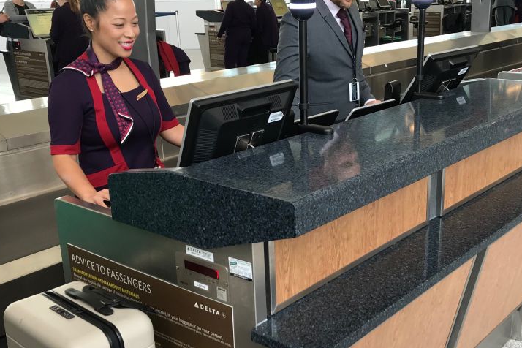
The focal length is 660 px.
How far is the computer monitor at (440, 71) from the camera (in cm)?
265.2
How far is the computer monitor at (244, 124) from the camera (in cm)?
180.7
